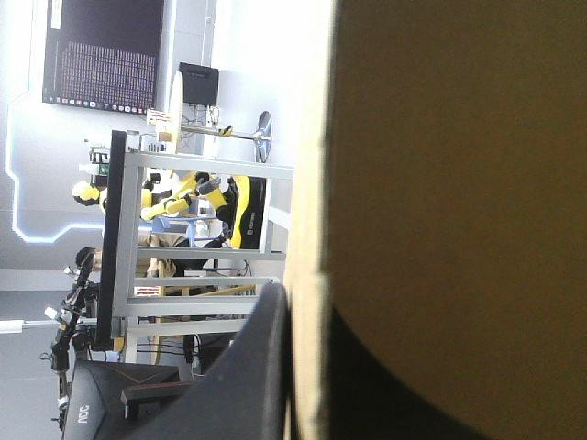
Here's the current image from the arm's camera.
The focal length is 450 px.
How far off is pixel (83, 36) from whoever took this picture in centimetres?
396cm
How far off is pixel (47, 16) from whoever took this picture in centimetres?
385cm
How far off is pixel (130, 81) from whoever took this picture in centimetres?
411cm
How far off is pixel (148, 44) from whoever took this picture in centimetres?
413cm
How far off is pixel (31, 184) from whoever took this picture in centimetres?
396cm
